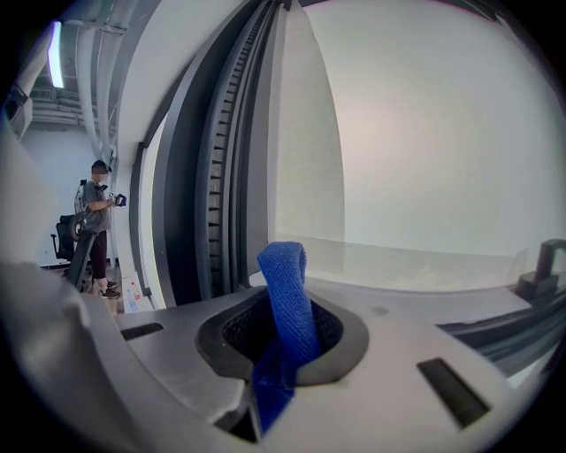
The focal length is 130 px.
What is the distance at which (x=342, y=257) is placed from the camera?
133 millimetres

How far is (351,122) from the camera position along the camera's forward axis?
0.12 meters

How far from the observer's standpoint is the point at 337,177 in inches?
5.21

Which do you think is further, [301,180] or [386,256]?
[301,180]

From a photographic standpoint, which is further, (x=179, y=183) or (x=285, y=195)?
(x=285, y=195)

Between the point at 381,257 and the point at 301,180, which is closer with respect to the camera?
the point at 381,257

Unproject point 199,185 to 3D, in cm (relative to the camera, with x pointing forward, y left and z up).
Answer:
(11.2, 8.2, 3.6)

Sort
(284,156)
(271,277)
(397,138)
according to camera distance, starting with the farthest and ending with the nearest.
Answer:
(284,156) > (397,138) > (271,277)

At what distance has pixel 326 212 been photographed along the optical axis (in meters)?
0.14

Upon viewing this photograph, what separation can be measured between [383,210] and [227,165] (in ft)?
0.52

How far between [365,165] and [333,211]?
0.195 feet

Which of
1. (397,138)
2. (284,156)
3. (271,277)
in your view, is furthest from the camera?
(284,156)

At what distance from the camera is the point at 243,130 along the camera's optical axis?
0.12 m

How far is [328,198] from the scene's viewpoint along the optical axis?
0.14 m

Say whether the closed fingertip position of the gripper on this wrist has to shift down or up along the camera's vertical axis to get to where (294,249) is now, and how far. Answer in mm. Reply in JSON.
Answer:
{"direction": "up", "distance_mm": 35}

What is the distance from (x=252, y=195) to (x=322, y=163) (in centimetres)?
8.5

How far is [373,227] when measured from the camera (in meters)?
0.12

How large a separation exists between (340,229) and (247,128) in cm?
14.6

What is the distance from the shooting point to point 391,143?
0.338 ft

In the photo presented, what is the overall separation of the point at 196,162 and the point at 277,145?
0.10 m

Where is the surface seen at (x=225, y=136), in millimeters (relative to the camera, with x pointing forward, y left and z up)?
(112, 60, 85)

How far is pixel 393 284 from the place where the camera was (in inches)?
4.25

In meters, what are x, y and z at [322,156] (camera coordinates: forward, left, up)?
(0.138, -0.042, 0.075)

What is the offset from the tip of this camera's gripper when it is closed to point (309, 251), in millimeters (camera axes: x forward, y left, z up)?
(44, -34, 20)

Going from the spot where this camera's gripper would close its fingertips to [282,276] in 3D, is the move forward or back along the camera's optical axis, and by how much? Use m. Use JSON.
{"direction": "back", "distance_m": 0.034}

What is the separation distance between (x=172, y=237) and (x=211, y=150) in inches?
3.56

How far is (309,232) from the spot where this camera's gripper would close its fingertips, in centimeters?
6.9
